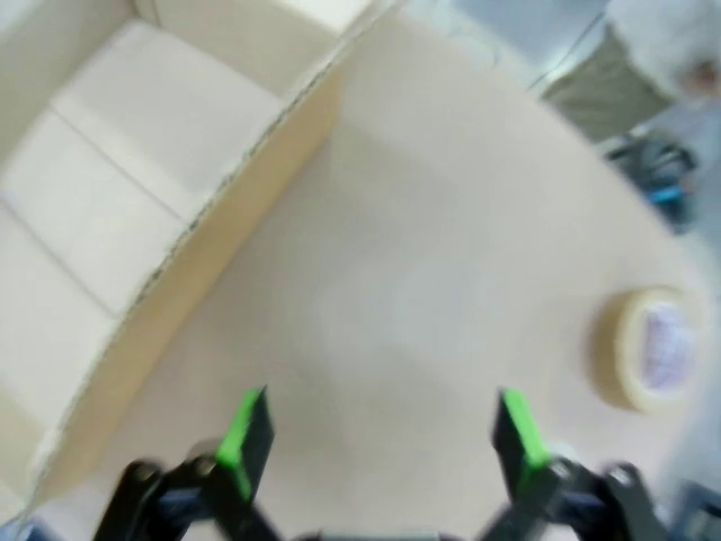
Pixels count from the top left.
What's the range from the camera to point <435, 62>?
Answer: 33.6 cm.
At what distance from the camera does point <509, 307> appear?
Answer: 31.5 cm.
Give me the difference in range between point <611, 249> and point <45, 315>, the first being farther.
Answer: 7.5 cm.
what depth is point <265, 248> at
Answer: 29.4 cm.
